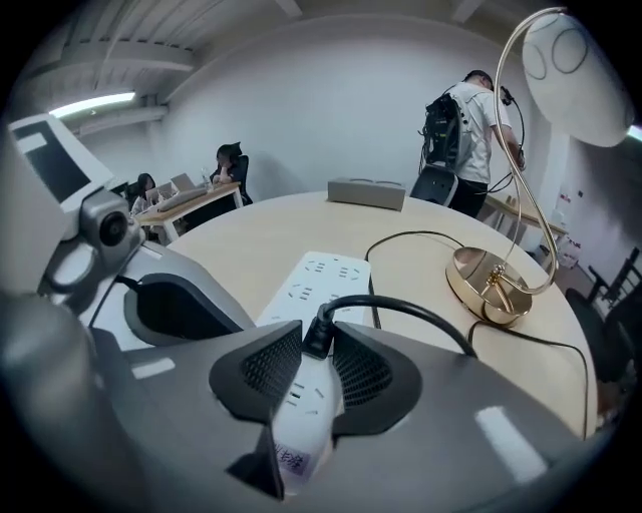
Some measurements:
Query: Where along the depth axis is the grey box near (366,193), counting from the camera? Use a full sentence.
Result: The camera sees the grey box near (366,193) at a depth of 41.6 cm.
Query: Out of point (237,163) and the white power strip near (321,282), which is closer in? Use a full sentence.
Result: Of the two, point (237,163) and the white power strip near (321,282), the one nearest the camera is the white power strip near (321,282).
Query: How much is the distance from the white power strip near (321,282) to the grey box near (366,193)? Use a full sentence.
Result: Measured point to point, the white power strip near (321,282) and the grey box near (366,193) are 35.1 cm apart.
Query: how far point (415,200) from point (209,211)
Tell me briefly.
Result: Point (415,200) and point (209,211) sit about 136.4 cm from each other.
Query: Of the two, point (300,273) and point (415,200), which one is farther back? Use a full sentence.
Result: When point (300,273) and point (415,200) are compared by camera distance, the farther is point (415,200).
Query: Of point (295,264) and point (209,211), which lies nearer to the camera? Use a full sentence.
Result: Out of point (295,264) and point (209,211), closest to the camera is point (295,264).
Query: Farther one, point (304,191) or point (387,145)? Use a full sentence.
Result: Of the pair point (304,191) and point (387,145), the one farther out is point (304,191).
